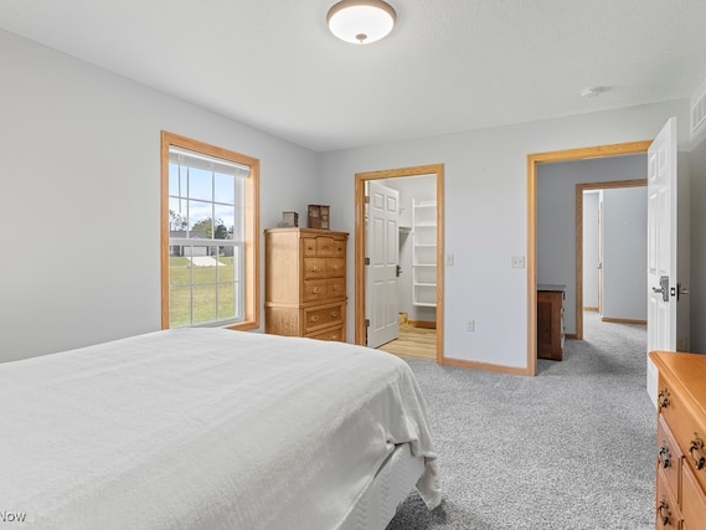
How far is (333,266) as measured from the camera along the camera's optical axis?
442cm

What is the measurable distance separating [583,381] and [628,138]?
7.28ft

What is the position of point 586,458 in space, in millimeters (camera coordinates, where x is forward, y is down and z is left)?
(2207, 1108, -1336)

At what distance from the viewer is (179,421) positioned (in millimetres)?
978

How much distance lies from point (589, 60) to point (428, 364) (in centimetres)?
302

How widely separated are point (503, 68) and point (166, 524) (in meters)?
3.02

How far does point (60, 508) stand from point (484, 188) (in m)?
3.98

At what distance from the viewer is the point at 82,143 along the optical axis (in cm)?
254

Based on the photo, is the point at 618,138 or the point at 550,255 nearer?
the point at 618,138

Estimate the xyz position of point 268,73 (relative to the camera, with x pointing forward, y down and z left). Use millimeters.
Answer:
(2734, -1353, 597)

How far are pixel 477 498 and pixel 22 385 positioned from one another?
192 centimetres

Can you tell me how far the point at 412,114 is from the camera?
3564 mm

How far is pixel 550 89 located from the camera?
3027mm

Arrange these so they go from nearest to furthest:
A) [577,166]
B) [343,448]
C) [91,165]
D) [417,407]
[343,448]
[417,407]
[91,165]
[577,166]

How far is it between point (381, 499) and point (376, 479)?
0.08m

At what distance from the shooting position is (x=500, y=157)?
3890 mm

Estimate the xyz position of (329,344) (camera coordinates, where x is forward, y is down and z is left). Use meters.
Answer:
(1.84, 0.38, 0.11)

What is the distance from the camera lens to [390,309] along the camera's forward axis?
17.6ft

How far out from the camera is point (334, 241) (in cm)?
443

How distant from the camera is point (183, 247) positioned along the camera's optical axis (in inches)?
133

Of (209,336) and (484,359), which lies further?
(484,359)

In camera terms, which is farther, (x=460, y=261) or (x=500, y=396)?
(x=460, y=261)

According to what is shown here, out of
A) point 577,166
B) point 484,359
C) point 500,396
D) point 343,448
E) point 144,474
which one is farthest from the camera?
point 577,166
